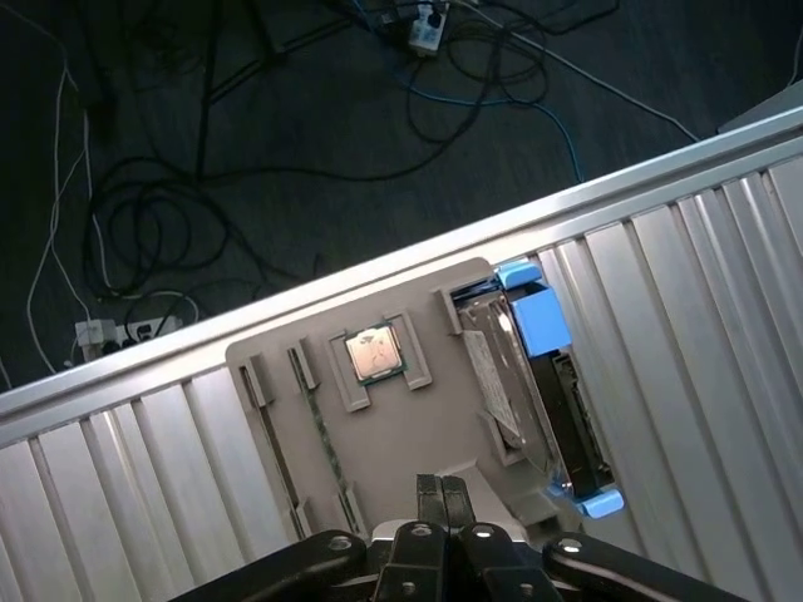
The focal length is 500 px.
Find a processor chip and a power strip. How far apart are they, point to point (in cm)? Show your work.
Processor chip: at (372, 348), depth ≈ 35.2 cm
Power strip: at (428, 28), depth ≈ 116.7 cm
Gap across the image ≈ 69.4 cm
Depth gap = 116.7 - 35.2 = 81.5 cm
Distance = sqrt(gap across the image^2 + depth gap^2) = sqrt(69.4^2 + 81.5^2) = 107.0 cm
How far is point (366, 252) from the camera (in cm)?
117.4
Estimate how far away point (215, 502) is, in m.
0.362
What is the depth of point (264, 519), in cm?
36.2
